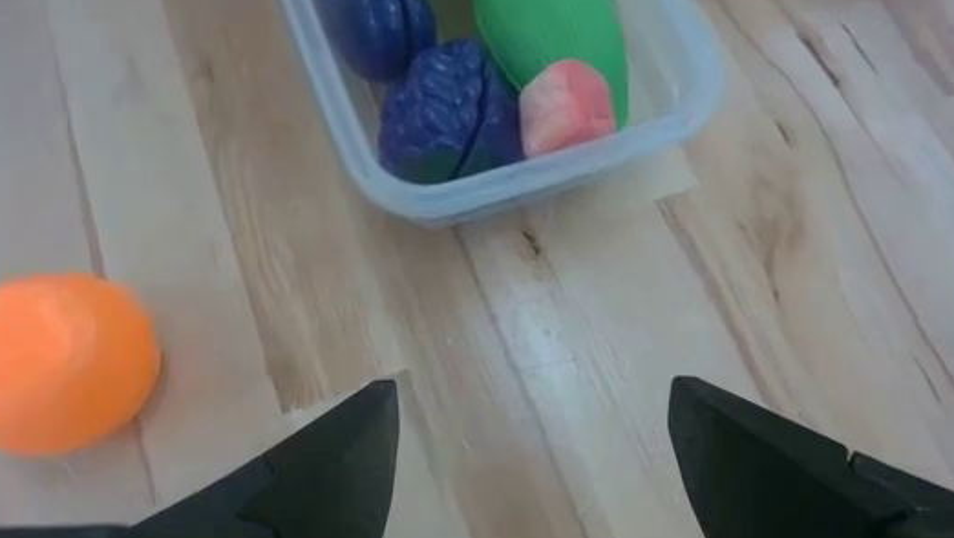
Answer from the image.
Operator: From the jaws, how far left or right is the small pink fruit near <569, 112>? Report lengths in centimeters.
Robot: right by 1.5 cm
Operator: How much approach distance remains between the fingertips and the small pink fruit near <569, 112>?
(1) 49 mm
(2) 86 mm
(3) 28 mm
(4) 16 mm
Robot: 2
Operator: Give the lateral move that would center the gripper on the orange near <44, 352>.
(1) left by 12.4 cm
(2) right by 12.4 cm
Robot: 1
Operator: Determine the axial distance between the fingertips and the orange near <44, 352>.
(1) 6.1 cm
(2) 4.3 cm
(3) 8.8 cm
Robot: 2
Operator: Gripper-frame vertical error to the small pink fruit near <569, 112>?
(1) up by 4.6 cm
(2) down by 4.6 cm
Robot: 1
